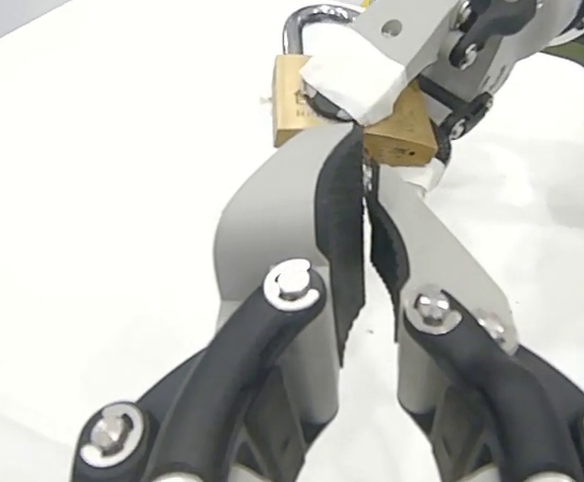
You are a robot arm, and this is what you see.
Operator: Guess how far the lock at (292,100) is from the lens.
Robot: 13.8 cm
Operator: How far is pixel (268,75) from where the picture was taken?
Robot: 50.7 cm
Operator: Between pixel (283,257) and pixel (478,10), what's closest to the camera?
Robot: pixel (283,257)
Operator: What's the z-distance of pixel (571,314) from the camera?
Robot: 32.6 cm
